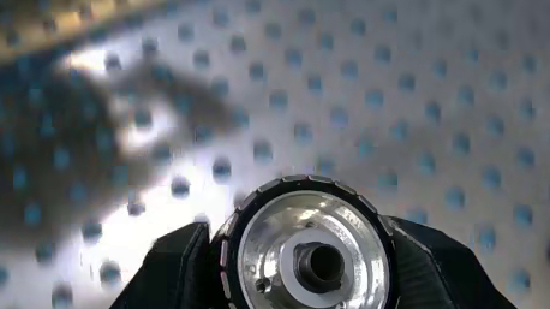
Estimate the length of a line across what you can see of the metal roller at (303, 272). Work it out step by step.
Real span ≈ 3.5 cm
Edges: (218, 270), (394, 275)
Span in the image = √((394 − 218)² + (275 − 270)²) = 176 px
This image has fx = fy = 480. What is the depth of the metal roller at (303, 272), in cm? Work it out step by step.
Distance from the camera = focal length × real span / span in the image = 480 × 3.5 / 176 = 9.5 cm
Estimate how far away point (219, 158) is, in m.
0.157
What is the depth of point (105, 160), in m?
0.157
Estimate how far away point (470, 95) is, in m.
0.167
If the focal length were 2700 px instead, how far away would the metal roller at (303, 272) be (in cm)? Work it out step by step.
Distance from the camera = focal length × real span / span in the image = 2700 × 3.5 / 176 = 53.7 cm
